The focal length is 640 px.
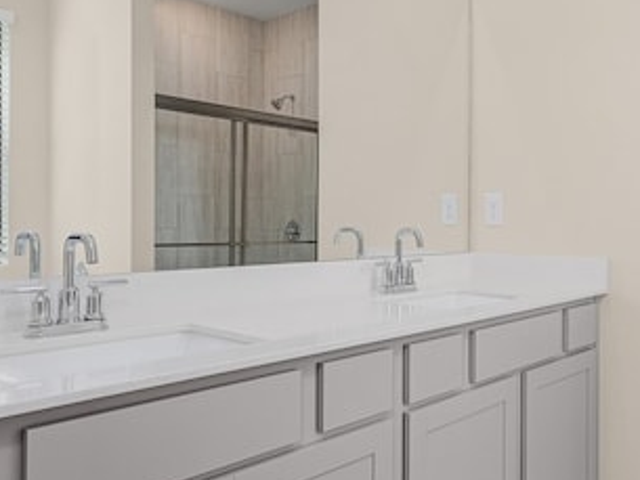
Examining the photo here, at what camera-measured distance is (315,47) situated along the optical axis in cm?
195

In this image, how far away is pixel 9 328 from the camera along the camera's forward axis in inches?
54.4

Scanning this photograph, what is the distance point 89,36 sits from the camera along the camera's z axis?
4.91 feet

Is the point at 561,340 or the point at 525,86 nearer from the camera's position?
the point at 561,340

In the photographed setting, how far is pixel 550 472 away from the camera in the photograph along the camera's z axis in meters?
1.77

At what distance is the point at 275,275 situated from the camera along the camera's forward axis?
184cm

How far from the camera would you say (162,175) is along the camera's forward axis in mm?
1640

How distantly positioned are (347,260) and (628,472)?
1.13 meters

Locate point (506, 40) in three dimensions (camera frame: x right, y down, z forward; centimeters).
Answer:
(69, -73, 226)

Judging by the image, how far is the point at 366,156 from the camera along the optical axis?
2.15m

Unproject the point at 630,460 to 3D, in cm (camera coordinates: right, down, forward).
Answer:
(100, 71, 192)

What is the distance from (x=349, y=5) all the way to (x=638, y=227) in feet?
3.82

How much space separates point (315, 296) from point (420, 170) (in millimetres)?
662

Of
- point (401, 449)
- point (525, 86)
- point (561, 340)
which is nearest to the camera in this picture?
point (401, 449)

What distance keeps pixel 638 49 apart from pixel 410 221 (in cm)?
94

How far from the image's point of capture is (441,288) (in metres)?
2.23

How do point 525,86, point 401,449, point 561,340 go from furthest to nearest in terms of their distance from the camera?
point 525,86 > point 561,340 > point 401,449

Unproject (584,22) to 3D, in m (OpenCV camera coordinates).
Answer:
(0.89, -0.73, 2.02)

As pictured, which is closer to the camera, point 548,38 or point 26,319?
point 26,319

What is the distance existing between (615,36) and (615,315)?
908 mm

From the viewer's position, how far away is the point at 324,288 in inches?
77.6

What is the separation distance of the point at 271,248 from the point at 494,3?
4.20ft

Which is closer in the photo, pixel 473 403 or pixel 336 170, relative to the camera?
pixel 473 403
